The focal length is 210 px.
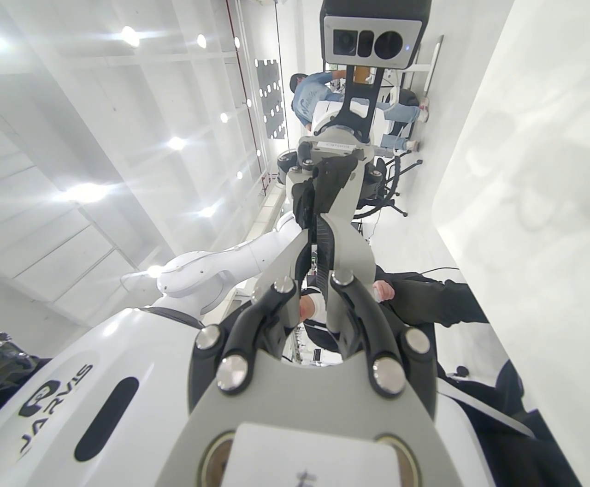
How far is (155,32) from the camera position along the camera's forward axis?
334.1 cm

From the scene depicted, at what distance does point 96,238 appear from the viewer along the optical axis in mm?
3077

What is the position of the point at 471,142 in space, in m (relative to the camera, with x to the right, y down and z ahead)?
(0.286, -0.154, 0.370)

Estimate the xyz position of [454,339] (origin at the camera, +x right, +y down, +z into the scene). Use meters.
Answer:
(0.955, 0.751, 1.382)

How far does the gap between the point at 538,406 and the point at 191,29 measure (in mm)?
5949

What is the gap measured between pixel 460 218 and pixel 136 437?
0.561 meters

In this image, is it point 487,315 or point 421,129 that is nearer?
point 487,315

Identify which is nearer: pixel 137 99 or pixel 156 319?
pixel 156 319

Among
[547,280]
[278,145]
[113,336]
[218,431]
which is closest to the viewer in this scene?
[218,431]

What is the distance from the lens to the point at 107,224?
3129 mm

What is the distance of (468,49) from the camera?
152.1cm

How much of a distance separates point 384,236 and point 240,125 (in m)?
4.476

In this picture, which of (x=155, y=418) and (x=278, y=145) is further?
(x=278, y=145)

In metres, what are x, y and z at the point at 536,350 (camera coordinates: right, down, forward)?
(0.248, 0.135, 0.227)

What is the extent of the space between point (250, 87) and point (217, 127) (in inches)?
66.77

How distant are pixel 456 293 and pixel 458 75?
5.966 ft

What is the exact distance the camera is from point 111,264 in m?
3.269

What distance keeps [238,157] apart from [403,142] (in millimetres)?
4124

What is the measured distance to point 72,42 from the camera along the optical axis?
2514 mm

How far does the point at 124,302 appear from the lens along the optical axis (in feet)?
11.437

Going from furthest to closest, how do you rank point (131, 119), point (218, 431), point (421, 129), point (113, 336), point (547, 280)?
point (131, 119), point (421, 129), point (113, 336), point (547, 280), point (218, 431)

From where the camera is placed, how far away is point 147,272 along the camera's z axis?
372.6 cm

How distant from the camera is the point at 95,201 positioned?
2965mm
